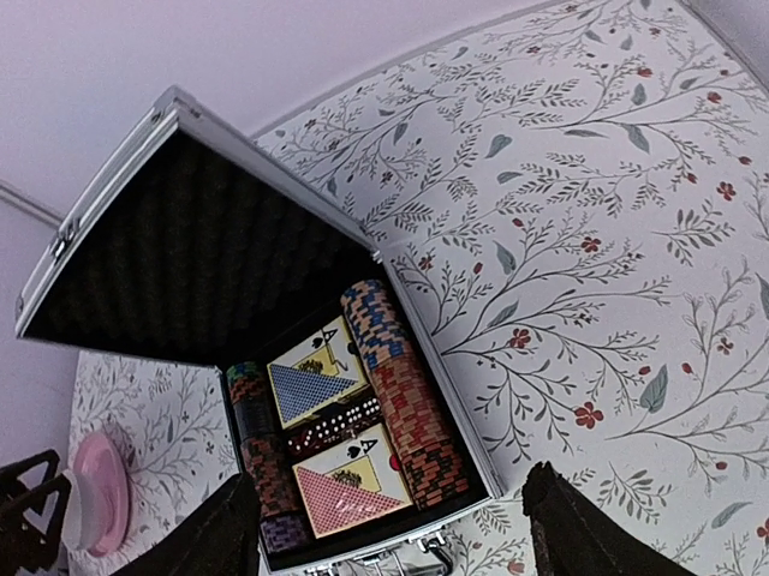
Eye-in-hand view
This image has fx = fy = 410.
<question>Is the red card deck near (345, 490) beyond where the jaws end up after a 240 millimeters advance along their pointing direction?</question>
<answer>no</answer>
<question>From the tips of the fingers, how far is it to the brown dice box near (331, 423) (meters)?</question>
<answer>0.230 meters</answer>
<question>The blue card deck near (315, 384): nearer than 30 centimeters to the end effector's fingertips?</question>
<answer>yes</answer>
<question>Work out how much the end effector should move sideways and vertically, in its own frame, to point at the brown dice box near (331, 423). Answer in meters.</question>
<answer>0.045 meters left and 0.144 meters down</answer>
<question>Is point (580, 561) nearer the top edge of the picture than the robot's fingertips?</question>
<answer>no</answer>
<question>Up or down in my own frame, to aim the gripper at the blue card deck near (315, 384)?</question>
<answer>down</answer>
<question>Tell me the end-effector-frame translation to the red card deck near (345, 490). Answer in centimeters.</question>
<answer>3.1 centimeters left, 16.9 centimeters down and 12.5 centimeters forward</answer>
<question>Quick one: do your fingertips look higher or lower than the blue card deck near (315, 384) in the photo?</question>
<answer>lower</answer>
